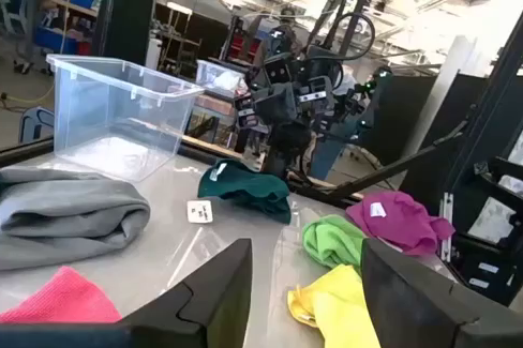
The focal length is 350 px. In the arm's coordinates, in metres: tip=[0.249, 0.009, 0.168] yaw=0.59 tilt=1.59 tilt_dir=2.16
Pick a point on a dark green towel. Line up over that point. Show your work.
Dark green towel: at (256, 191)
Spot straight below the gripper: below the image
Error right in the image ≈ -0.008 m
Error up in the image ≈ 0.417 m
Image right, in the arm's axes = (cos(yaw), sin(yaw)) = (cos(0.59), sin(0.59)) = (0.831, 0.556)
Image up, in the arm's axes = (-sin(yaw), cos(yaw)) = (-0.556, 0.831)
Move = error right × image right + error up × image up = -0.008 × (0.831, 0.556) + 0.417 × (-0.556, 0.831) = (-0.238, 0.342) m
Target = tip + move = (0.249, 0.009) + (-0.238, 0.342) = (0.011, 0.351) m
Length of the move = √((-0.238)² + 0.342²) = 0.417 m
Lined up before moving (within 0.02 m)? 0.417 ≥ 0.02, so no
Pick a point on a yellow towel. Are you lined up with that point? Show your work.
Yellow towel: at (327, 306)
Spot straight below the gripper: below the image
Error right in the image ≈ 0.090 m
Error up in the image ≈ 0.207 m
Image right, in the arm's axes = (cos(yaw), sin(yaw)) = (cos(0.59), sin(0.59)) = (0.831, 0.556)
Image up, in the arm's axes = (-sin(yaw), cos(yaw)) = (-0.556, 0.831)
Move = error right × image right + error up × image up = 0.090 × (0.831, 0.556) + 0.207 × (-0.556, 0.831) = (-0.040, 0.222) m
Target = tip + move = (0.249, 0.009) + (-0.040, 0.222) = (0.209, 0.231) m
Length of the move = √((-0.040)² + 0.222²) = 0.226 m
Lined up (within 0.02 m)? 0.226 ≥ 0.02, so no
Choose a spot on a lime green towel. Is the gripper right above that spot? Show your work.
Lime green towel: at (332, 237)
Spot straight below the gripper: below the image
Error right in the image ≈ 0.108 m
Error up in the image ≈ 0.339 m
Image right, in the arm's axes = (cos(yaw), sin(yaw)) = (cos(0.59), sin(0.59)) = (0.831, 0.556)
Image up, in the arm's axes = (-sin(yaw), cos(yaw)) = (-0.556, 0.831)
Move = error right × image right + error up × image up = 0.108 × (0.831, 0.556) + 0.339 × (-0.556, 0.831) = (-0.099, 0.342) m
Target = tip + move = (0.249, 0.009) + (-0.099, 0.342) = (0.150, 0.351) m
Length of the move = √((-0.099)² + 0.342²) = 0.356 m
Lined up (within 0.02 m)? 0.356 ≥ 0.02, so no
